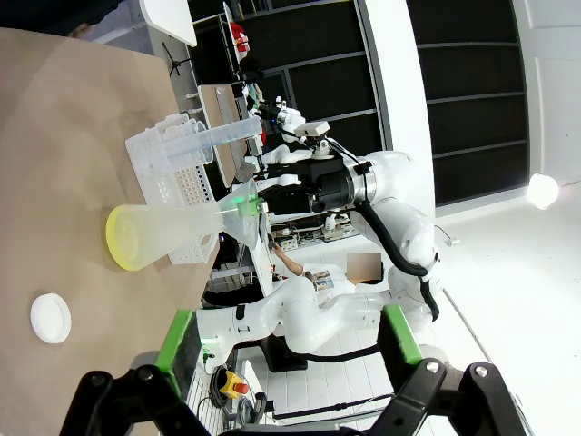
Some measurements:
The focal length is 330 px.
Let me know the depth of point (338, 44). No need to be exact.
about 4.0 m
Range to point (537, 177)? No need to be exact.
about 2.4 m
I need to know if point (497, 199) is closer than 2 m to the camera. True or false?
false
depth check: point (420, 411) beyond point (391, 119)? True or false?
false
